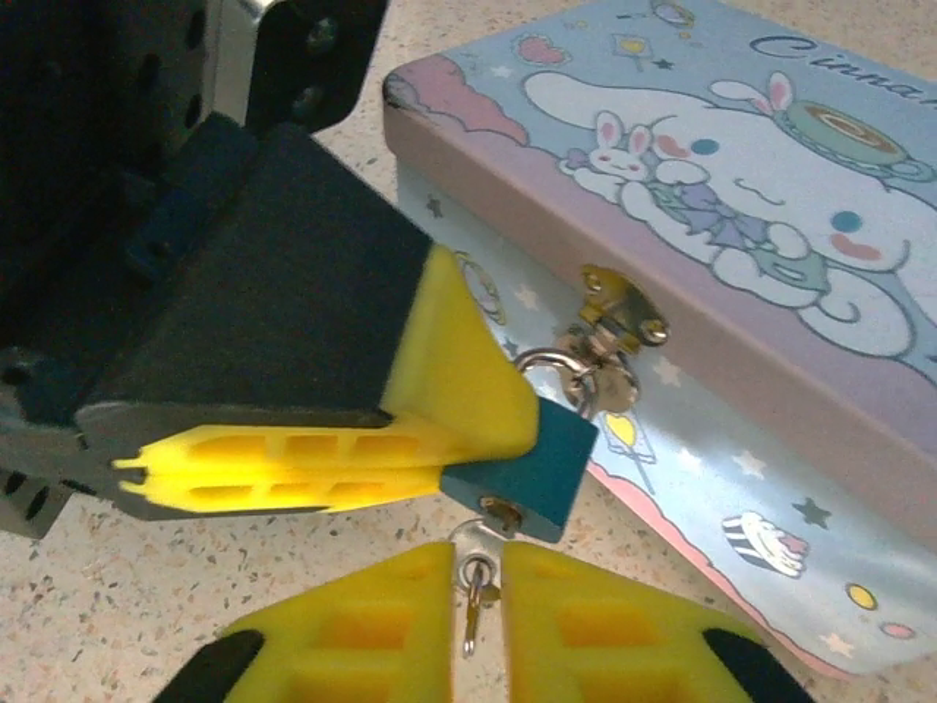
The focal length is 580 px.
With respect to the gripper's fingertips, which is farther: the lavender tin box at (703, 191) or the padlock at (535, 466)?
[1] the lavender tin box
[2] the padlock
[1] the lavender tin box
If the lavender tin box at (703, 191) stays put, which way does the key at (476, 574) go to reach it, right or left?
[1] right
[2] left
[1] right
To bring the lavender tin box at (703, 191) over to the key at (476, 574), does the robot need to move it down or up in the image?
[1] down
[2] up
[1] down
